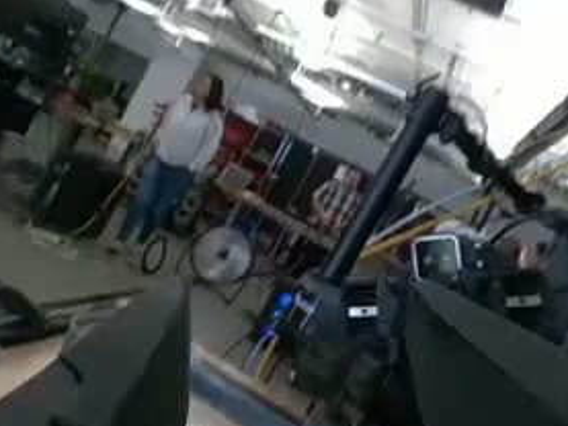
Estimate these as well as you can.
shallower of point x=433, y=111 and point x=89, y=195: point x=433, y=111
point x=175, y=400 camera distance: 0.09m
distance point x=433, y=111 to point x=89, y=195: 3.13m
